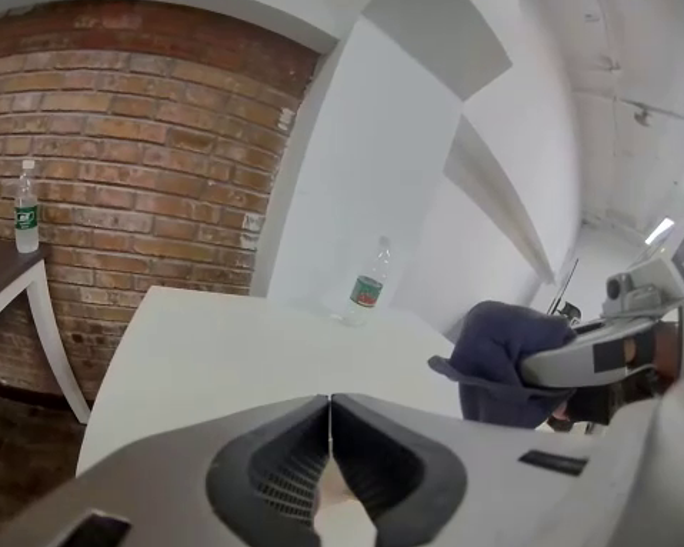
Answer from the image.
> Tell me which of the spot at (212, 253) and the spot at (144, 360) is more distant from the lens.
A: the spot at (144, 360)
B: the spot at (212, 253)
B: the spot at (212, 253)
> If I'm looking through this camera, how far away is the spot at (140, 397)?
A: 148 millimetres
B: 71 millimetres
A: 148 millimetres
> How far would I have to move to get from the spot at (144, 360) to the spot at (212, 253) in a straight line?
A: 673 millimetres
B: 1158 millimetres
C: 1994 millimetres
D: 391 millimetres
D: 391 millimetres
